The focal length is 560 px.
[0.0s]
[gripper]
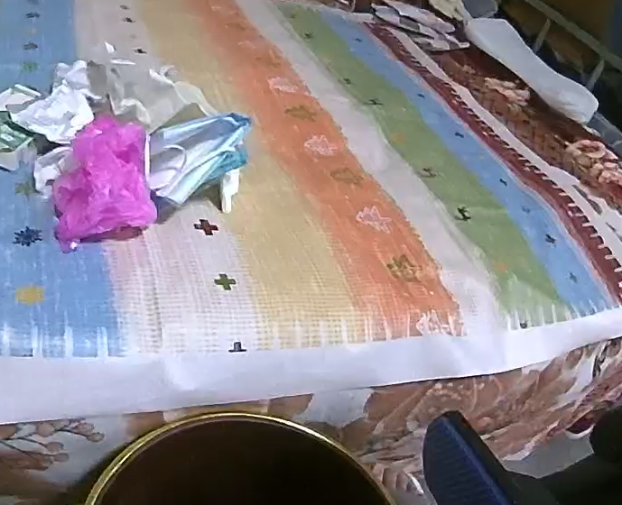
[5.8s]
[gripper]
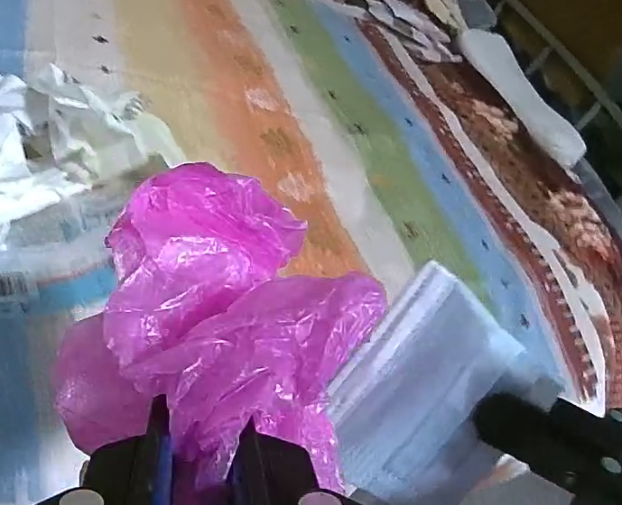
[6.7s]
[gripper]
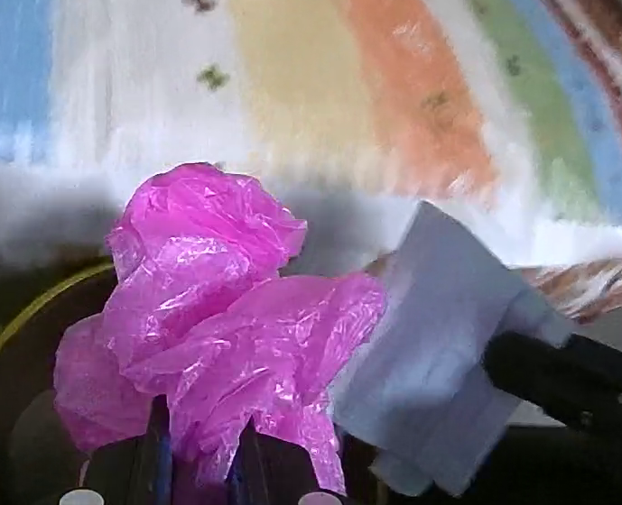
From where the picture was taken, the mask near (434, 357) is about 175 mm away.
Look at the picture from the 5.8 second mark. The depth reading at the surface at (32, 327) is 308 mm.
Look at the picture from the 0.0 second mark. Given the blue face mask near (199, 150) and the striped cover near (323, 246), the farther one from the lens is the striped cover.
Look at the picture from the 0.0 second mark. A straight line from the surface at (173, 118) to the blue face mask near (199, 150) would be 81 mm long.
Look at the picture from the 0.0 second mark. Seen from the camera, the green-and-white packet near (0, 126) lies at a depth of 421 mm.
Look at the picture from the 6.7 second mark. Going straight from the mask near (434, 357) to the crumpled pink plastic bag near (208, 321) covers 89 mm.
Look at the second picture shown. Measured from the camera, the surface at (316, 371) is 122 mm away.
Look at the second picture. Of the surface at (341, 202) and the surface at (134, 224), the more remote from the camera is the surface at (341, 202).
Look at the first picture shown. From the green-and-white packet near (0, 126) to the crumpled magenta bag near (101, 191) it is 163 mm.
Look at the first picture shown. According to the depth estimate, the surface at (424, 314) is 492 mm from the camera.
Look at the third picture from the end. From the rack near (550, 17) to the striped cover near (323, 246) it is 1143 mm.
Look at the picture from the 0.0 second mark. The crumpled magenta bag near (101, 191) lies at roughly 352 mm from the camera.
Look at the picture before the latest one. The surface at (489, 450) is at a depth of 179 mm.
